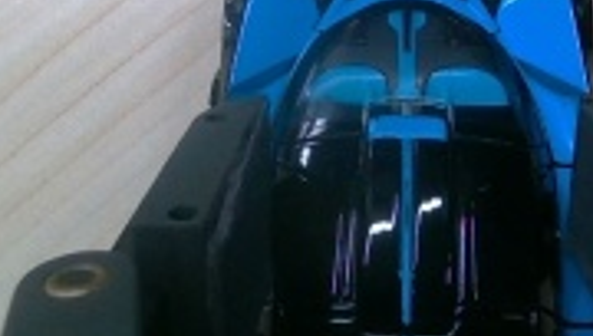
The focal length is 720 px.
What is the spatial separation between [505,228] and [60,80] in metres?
0.107

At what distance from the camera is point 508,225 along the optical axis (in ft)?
0.284

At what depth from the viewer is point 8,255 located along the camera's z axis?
14.2 cm

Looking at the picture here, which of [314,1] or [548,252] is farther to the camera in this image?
[314,1]

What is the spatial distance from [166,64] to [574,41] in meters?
0.086

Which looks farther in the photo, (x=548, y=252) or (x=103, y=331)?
(x=548, y=252)

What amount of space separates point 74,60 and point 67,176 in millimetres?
27

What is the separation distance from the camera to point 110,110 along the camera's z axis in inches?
6.00

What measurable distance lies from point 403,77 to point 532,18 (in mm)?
25

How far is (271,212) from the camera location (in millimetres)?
93

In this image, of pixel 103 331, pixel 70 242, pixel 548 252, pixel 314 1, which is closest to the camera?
pixel 103 331

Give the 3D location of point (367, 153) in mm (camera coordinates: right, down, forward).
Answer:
(9, -2, 90)

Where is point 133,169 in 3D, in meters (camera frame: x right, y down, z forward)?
(-0.032, 0.000, 0.146)

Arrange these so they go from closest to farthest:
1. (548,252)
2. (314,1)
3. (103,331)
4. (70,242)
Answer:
(103,331) < (548,252) < (314,1) < (70,242)

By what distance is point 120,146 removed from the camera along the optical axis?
149mm

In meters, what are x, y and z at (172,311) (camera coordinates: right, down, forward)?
(-0.012, 0.014, 0.071)

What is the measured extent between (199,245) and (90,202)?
81 mm

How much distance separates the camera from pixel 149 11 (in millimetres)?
161

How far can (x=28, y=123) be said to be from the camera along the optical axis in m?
0.154

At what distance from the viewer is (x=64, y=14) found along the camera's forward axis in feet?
0.537

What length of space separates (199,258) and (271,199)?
0.083ft

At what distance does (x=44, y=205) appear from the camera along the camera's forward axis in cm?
14.6
